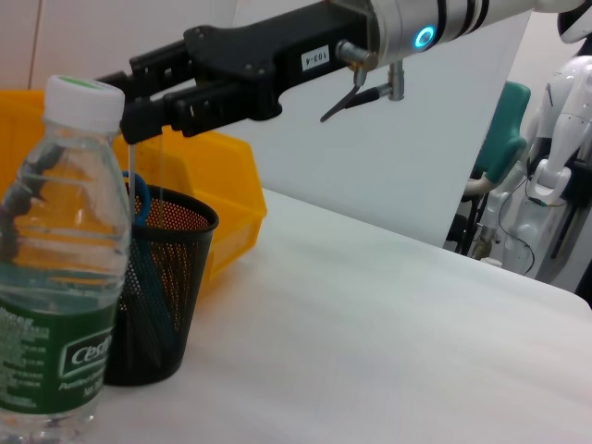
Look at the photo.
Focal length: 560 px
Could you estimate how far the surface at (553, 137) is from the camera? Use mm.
1800mm
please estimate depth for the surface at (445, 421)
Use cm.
39.7cm
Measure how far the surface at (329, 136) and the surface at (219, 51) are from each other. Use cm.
51.8cm
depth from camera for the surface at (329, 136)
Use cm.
84.7cm
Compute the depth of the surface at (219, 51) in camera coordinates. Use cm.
34.0cm
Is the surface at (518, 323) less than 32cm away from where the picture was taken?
no
